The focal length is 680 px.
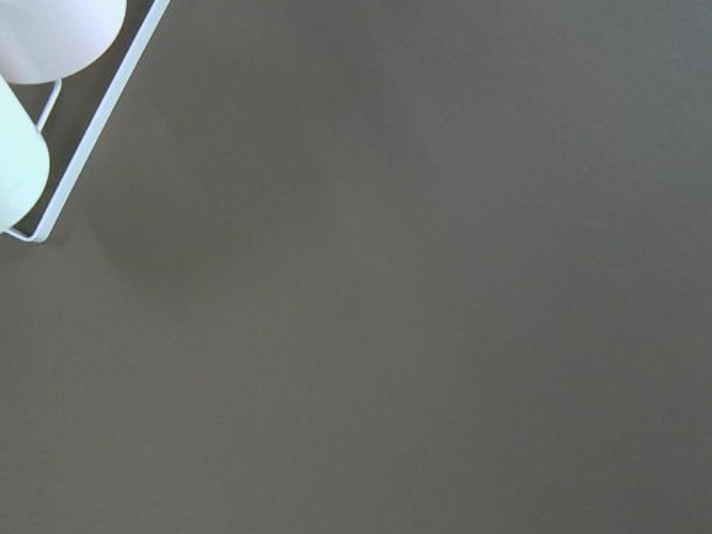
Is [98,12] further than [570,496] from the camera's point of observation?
No

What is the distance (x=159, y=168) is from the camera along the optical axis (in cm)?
35.7

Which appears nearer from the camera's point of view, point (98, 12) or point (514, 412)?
point (98, 12)

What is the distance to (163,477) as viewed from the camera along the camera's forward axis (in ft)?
1.17

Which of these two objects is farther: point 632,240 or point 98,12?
point 632,240

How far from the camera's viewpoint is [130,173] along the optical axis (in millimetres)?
357

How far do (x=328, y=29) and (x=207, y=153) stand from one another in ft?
0.30

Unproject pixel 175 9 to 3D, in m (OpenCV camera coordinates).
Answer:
(-0.097, -0.139, 0.357)

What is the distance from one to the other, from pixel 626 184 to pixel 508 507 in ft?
0.58

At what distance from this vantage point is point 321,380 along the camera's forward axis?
35.5 cm

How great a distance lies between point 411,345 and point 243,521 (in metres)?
0.13

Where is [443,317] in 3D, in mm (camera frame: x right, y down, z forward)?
(45, 26, 355)

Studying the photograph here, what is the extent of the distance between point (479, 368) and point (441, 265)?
0.06m

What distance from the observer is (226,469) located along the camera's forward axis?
355 millimetres

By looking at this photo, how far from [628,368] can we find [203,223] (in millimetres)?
232

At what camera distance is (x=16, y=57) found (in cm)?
27.7

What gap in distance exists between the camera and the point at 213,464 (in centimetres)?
35.6

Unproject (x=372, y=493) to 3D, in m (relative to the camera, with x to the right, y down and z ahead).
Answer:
(0.008, 0.117, 0.354)

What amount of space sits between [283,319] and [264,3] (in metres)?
0.17

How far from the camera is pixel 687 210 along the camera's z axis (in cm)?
35.3

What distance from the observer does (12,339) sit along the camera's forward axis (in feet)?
1.17
